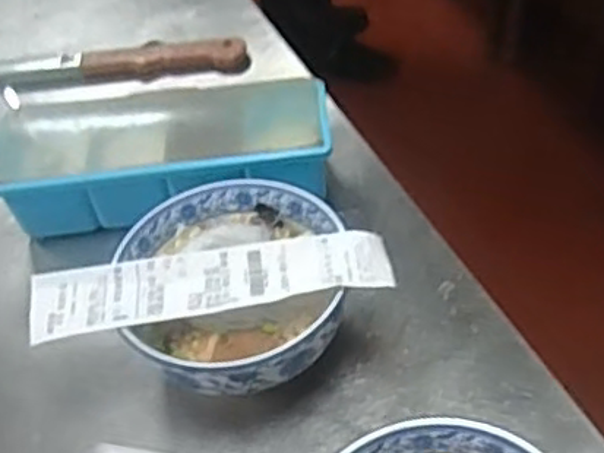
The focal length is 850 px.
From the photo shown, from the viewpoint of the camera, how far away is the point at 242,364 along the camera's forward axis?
56.9cm

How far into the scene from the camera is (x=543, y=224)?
68.16 inches

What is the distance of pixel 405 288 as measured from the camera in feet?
2.230

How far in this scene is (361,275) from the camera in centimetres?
59.2

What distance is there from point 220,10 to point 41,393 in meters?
0.494

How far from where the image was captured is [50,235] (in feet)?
2.475

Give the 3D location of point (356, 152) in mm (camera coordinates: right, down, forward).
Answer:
(51, -67, 778)

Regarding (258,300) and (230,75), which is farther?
(230,75)

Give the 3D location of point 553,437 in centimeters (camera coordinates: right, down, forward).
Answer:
(17.7, 14.8, 58.2)

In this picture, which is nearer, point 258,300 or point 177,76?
point 258,300

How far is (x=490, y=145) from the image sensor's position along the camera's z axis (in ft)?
5.803

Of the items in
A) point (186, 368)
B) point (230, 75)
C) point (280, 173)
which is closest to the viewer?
point (186, 368)

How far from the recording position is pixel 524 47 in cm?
187.7

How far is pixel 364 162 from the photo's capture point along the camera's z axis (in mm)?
771

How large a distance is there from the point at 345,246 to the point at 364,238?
1.5cm

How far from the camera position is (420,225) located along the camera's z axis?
2.376 feet

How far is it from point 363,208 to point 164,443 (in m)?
0.256

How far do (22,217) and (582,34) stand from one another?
1.195 m

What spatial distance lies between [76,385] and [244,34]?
44.2cm

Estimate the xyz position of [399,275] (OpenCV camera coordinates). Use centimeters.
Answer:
(8.0, 4.0, 68.5)

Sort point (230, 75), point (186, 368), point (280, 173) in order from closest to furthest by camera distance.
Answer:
point (186, 368) < point (280, 173) < point (230, 75)

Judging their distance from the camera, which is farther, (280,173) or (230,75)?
(230,75)

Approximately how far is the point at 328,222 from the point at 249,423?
0.156 m
